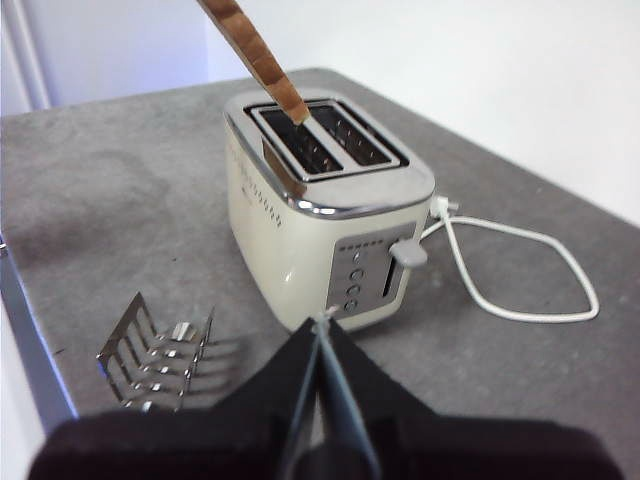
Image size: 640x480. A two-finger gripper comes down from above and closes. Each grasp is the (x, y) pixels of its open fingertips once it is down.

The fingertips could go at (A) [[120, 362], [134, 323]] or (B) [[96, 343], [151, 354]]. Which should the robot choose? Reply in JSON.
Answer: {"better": "B", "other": "too_narrow"}

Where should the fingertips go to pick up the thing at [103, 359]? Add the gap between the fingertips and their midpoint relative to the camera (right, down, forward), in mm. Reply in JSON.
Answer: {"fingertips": [[99, 344], [150, 348]], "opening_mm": 46, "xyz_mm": [-184, 98, 412]}

